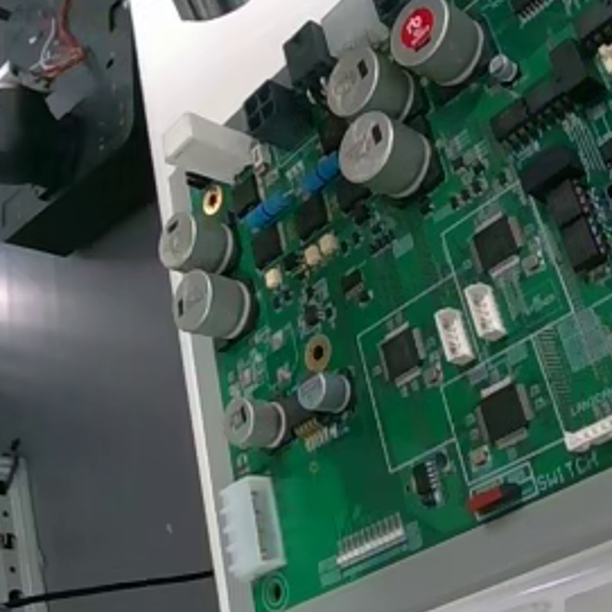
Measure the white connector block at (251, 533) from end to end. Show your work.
Physical span ≈ 2.5 cm
Opposite edges: (241, 479), (259, 576)
Span in pixels = √((259 - 241)² + (576 - 479)²) = 99 px
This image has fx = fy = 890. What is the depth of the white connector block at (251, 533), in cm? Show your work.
Depth = focal length × physical span / span in pixels = 890 × 2.5 / 99 = 22.5 cm
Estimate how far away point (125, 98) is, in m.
1.871
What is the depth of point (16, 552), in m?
2.048
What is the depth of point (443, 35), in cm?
20.1
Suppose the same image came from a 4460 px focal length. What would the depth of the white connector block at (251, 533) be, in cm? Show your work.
Depth = focal length × physical span / span in pixels = 4460 × 2.5 / 99 = 112.6 cm
